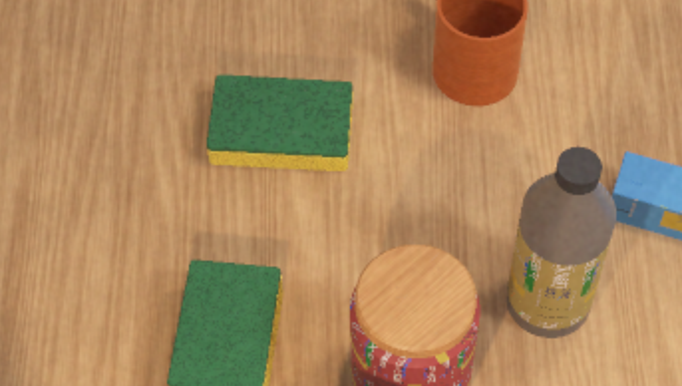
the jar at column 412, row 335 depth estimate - 36.9 in
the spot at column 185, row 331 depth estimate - 40.8 in
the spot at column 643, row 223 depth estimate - 43.9 in
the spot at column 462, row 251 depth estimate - 43.8 in
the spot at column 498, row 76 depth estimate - 45.7 in
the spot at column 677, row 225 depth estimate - 43.3 in
